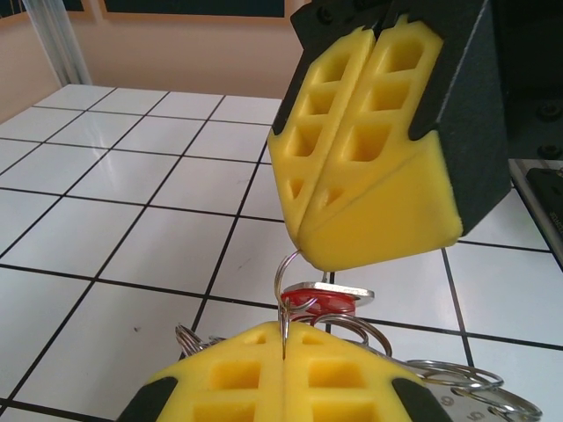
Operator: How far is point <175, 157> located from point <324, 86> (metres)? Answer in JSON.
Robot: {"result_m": 0.374}
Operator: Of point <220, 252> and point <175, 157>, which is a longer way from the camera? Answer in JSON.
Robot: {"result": "point <175, 157>"}
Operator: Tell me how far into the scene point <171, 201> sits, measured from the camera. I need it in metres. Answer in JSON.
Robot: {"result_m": 0.375}
